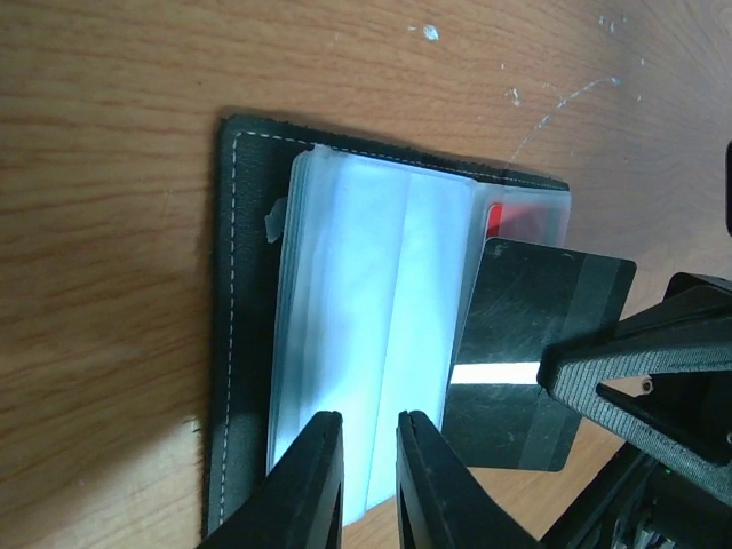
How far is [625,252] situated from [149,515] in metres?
0.28

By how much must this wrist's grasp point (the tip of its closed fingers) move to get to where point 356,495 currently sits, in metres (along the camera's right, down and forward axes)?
(-0.003, 0.024, 0.025)

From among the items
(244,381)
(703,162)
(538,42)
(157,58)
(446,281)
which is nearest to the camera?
(157,58)

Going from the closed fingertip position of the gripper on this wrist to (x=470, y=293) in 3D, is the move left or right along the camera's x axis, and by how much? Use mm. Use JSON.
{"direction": "right", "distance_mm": 33}

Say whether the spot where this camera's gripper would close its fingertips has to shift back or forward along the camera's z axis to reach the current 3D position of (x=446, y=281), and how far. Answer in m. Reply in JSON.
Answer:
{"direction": "forward", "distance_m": 0.035}

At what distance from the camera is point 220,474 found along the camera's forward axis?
10.3 cm

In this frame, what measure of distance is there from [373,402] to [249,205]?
6.0cm

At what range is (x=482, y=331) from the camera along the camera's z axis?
148 millimetres

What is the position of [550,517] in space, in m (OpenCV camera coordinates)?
(0.115, 0.147, 0.270)

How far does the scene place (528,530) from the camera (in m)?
0.25

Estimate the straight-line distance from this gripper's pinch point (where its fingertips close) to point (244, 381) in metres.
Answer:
0.03

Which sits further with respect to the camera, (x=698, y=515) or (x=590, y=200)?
(x=698, y=515)

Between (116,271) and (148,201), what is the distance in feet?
0.05

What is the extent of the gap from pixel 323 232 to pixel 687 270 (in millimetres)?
410

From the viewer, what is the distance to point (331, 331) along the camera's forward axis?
103 mm

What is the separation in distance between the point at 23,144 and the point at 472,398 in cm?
14.1

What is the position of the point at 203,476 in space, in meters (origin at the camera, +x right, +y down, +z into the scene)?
(-0.037, 0.046, 0.102)

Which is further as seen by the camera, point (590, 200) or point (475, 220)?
point (590, 200)

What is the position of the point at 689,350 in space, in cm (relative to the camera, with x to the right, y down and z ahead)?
(10.5, 2.4, 14.2)

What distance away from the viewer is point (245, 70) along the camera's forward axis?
0.296 ft

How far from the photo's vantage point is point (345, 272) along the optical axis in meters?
0.10

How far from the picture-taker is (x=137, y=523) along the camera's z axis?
0.09 meters

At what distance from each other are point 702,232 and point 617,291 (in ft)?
1.10

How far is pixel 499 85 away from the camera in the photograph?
0.15m

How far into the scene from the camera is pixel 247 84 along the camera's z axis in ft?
0.30

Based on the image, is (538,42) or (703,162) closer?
(538,42)

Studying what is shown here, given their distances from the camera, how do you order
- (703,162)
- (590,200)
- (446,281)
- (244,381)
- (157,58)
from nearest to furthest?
(157,58) < (244,381) < (446,281) < (590,200) < (703,162)
